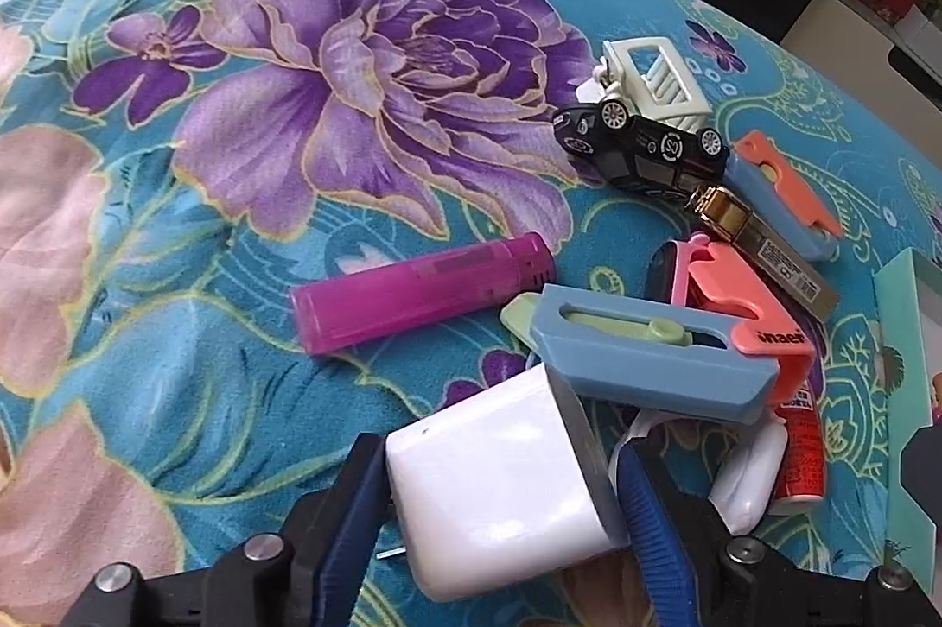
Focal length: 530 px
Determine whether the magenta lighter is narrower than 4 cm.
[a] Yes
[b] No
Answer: [a] Yes
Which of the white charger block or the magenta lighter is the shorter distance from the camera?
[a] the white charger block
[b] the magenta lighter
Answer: [a] the white charger block
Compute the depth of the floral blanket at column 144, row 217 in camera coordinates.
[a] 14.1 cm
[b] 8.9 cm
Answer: [a] 14.1 cm
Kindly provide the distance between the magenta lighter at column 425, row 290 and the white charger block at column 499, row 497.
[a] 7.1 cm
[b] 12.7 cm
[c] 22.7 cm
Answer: [a] 7.1 cm
